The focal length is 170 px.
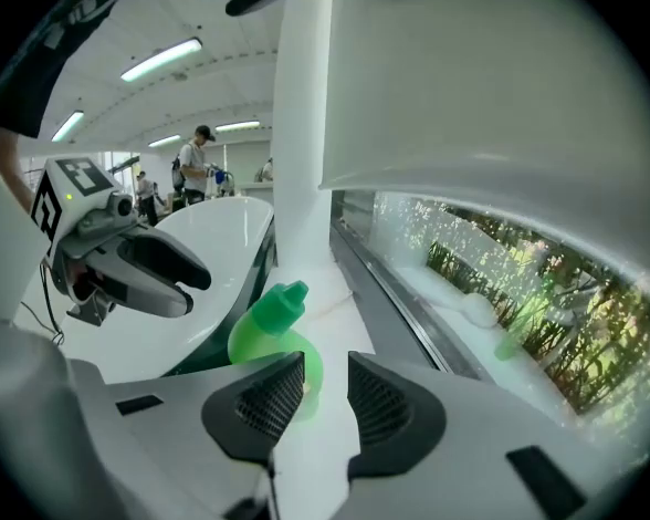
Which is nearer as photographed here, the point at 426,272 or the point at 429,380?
the point at 429,380

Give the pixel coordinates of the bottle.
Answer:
(270, 329)

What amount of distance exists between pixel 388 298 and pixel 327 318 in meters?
0.165

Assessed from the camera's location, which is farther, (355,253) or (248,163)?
(248,163)

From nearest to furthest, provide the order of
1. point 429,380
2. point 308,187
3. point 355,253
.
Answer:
1. point 429,380
2. point 308,187
3. point 355,253

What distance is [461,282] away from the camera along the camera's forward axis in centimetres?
50.5

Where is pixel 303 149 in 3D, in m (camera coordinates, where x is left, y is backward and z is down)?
(0.072, -0.519, -0.379)

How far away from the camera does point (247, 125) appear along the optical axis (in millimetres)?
3736

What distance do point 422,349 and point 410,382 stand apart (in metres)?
0.267

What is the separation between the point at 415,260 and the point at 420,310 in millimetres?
431

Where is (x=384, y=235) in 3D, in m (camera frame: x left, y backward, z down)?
(-0.266, -0.730, -0.113)

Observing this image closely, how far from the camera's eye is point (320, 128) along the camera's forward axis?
1.616 ft

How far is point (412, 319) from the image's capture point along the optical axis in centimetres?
33.2

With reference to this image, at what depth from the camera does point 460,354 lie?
9.19 inches

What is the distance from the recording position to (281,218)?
604 millimetres

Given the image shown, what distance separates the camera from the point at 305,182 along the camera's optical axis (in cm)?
56.2

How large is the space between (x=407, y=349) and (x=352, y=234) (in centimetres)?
79.2

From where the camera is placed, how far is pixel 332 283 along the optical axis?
0.560 metres
